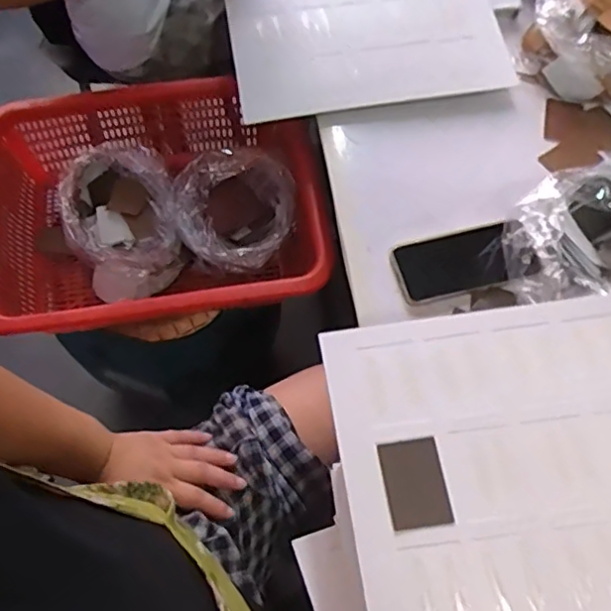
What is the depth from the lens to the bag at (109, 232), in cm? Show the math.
Edges: (105, 143), (135, 299)
Real size across the view ≈ 23.2 cm
Apparent size = √((135 - 105)² + (299 - 143)²) = 159 px
Focal length ≈ 590 px
Depth = focal length · real size / apparent size = 590 · 23.2 / 159 = 86.1 cm
